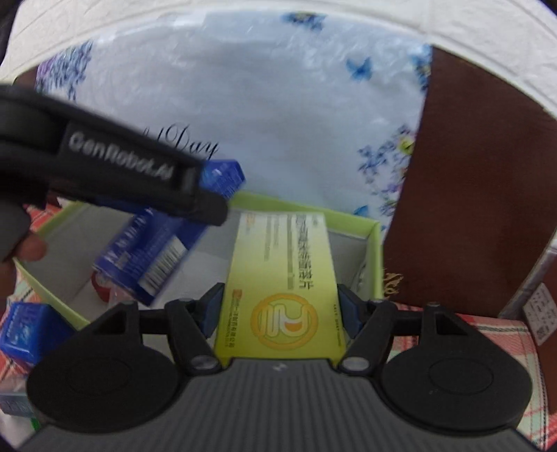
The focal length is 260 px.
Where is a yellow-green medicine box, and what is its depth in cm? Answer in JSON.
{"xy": [282, 271], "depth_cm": 13.7}
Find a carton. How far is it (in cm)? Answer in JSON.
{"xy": [376, 250], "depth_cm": 18.2}
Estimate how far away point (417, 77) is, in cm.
14.1
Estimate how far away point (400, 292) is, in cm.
25.1
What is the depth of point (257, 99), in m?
0.18
